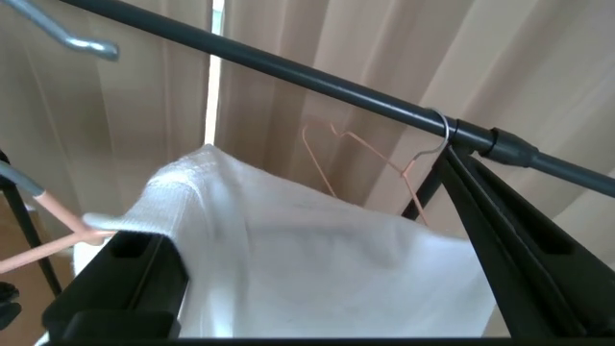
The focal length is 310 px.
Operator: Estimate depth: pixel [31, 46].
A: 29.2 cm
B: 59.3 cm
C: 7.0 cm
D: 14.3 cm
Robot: B
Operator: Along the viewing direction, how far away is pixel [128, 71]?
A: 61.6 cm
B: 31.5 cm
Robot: A
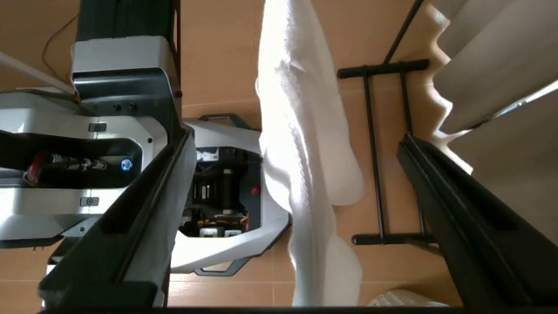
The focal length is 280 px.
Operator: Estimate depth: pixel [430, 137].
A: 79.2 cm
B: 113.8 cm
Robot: B
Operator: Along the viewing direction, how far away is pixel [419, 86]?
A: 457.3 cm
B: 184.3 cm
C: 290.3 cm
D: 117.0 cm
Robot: D
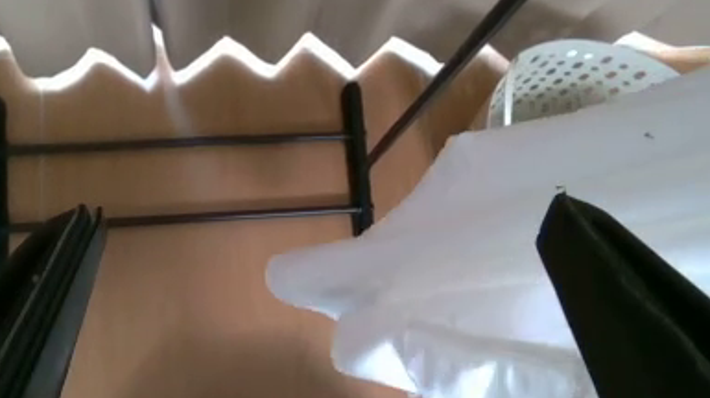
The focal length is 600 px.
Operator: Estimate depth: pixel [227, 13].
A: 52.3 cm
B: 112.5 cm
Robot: B
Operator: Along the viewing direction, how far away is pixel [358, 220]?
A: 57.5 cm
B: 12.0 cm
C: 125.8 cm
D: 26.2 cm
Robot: C
